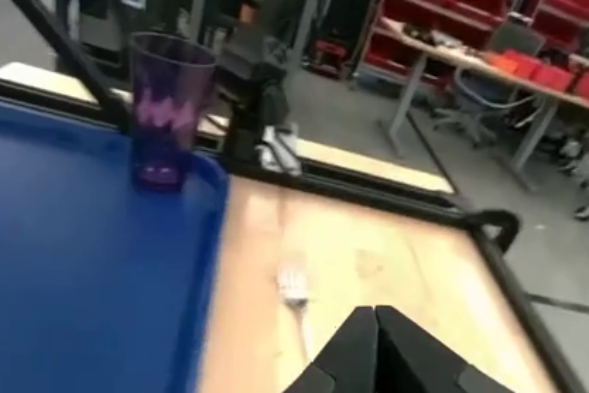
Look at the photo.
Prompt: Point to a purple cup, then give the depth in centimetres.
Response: (163, 109), 46.7 centimetres

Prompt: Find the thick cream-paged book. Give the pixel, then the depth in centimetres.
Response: I don't see any thick cream-paged book in this image.

